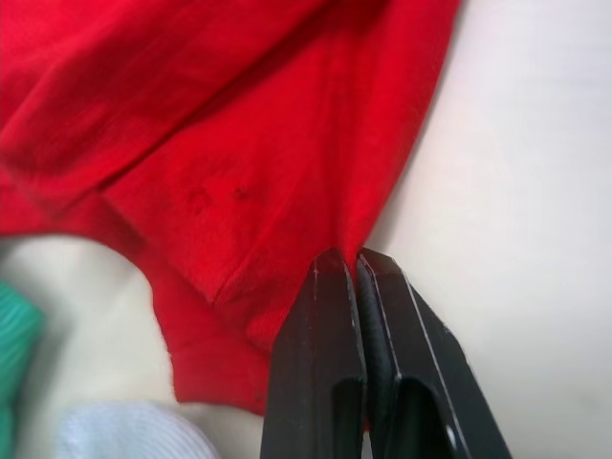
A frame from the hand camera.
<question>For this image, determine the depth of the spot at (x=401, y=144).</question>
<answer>90 millimetres</answer>
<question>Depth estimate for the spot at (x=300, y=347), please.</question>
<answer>64 millimetres</answer>
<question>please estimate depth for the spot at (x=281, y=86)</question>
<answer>102 millimetres</answer>
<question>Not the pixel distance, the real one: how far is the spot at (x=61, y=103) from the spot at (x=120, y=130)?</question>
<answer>17 millimetres</answer>
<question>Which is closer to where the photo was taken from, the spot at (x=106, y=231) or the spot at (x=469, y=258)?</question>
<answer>The spot at (x=469, y=258)</answer>
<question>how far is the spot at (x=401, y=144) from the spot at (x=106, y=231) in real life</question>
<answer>94 millimetres</answer>
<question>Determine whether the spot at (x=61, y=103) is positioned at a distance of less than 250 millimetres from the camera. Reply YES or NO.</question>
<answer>YES</answer>
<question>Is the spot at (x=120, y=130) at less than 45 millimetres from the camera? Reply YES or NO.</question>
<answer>NO</answer>
